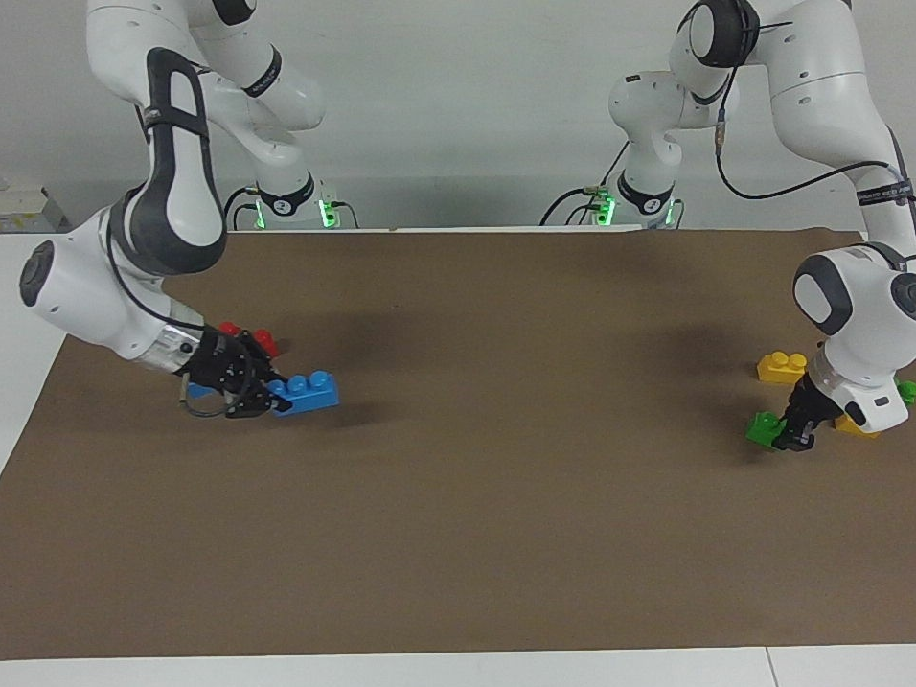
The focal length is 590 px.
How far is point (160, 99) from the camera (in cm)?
63.6
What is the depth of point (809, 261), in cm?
77.8
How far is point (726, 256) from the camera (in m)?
1.211
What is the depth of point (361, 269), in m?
1.180
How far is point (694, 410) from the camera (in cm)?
99.9
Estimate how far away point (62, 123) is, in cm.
168.5
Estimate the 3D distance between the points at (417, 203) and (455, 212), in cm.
13.5
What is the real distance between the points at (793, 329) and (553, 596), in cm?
68.2
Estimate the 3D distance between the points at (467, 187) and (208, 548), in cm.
141.0
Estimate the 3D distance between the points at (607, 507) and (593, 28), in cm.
125.6
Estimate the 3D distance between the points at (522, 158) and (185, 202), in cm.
139.0
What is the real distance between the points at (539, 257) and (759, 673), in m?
0.786
